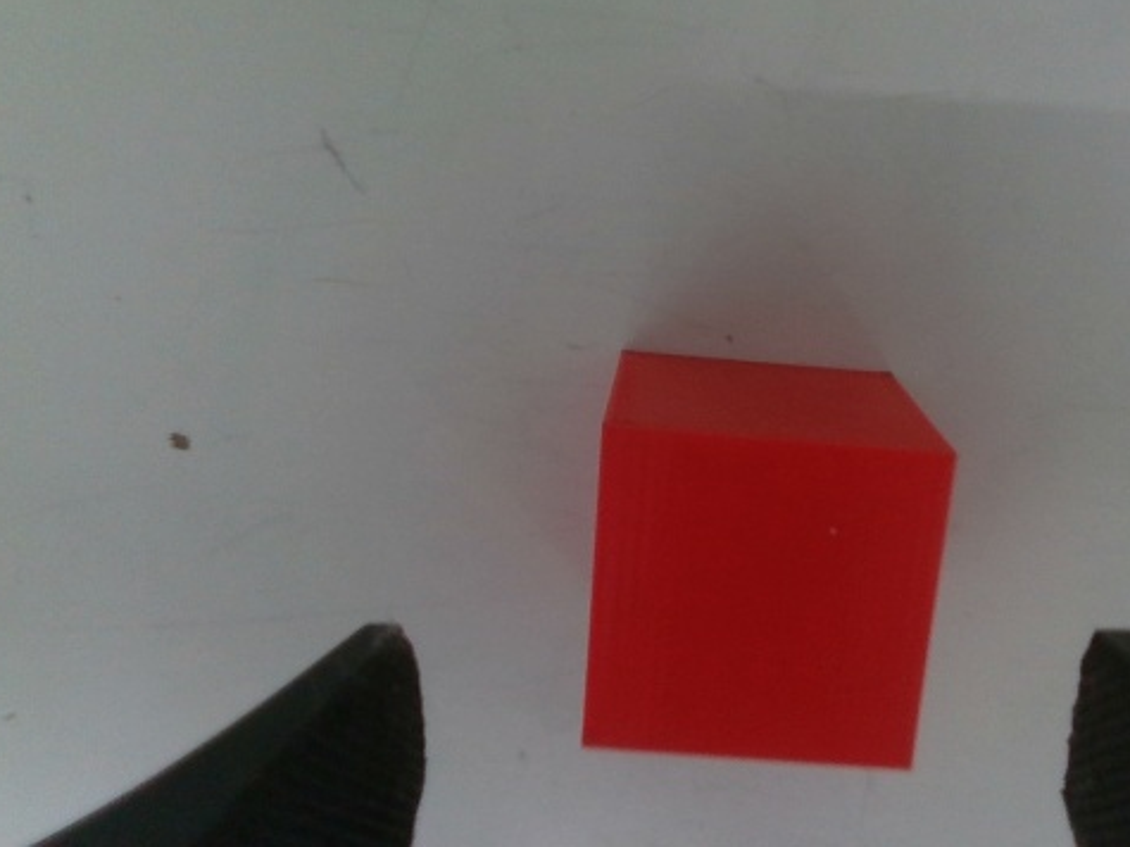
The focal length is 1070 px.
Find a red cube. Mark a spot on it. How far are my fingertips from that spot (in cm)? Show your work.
Where the fingertips would meet: pixel (752, 703), depth ≈ 11.9 cm
Red cube: pixel (769, 557), depth ≈ 14.7 cm
Ahead = object depth − fingertip depth = 14.7 − 11.9 = 2.8 cm
Right of the fingertips ≈ 0.4 cm
Down from the fingertips ≈ -1.2 cm
Straight-line distance = √(ahead² + right² + down²) = √(2.8² + 0.4² + (-1.2)²) = 3.1 cm
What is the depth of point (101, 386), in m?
0.19
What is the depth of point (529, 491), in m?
0.20
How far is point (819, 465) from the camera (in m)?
0.14
